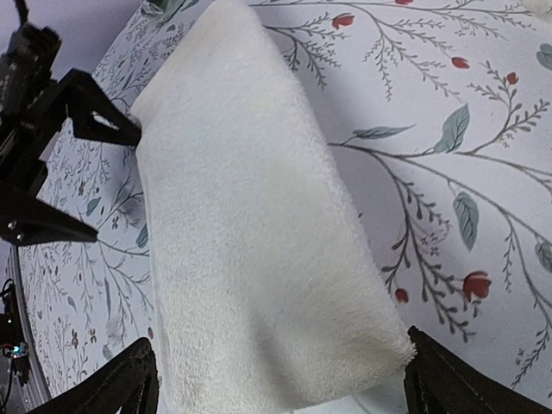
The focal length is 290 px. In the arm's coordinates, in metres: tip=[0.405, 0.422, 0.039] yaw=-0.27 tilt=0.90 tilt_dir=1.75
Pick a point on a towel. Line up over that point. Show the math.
Towel: pixel (259, 259)
Where the gripper would land: (302, 348)
Error right in the image ≈ -0.020 m
Error up in the image ≈ 0.039 m
Image right, in the arm's axes = (cos(yaw), sin(yaw)) = (cos(-0.27), sin(-0.27)) = (0.964, -0.267)
Image up, in the arm's axes = (-sin(yaw), cos(yaw)) = (0.267, 0.964)
Move = error right × image right + error up × image up = -0.020 × (0.964, -0.267) + 0.039 × (0.267, 0.964) = (-0.009, 0.043) m
New position = tip + move = (0.405, 0.422) + (-0.009, 0.043) = (0.396, 0.465) m
Length of the move = √((-0.009)² + 0.043²) = 0.044 m
Lined up already (within 0.02 m)? 0.044 ≥ 0.02, so no
